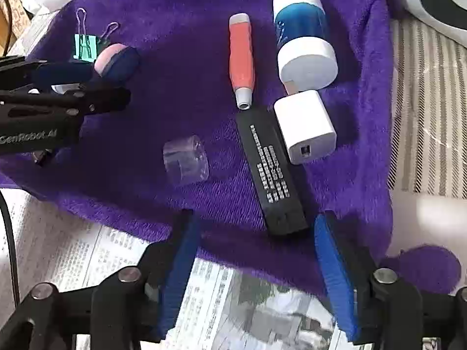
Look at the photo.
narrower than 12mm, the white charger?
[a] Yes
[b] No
[b]
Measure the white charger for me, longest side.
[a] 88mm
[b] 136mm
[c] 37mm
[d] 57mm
[c]
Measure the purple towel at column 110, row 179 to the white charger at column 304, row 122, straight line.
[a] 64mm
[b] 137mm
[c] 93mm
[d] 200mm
[b]
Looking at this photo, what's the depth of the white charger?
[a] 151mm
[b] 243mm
[a]
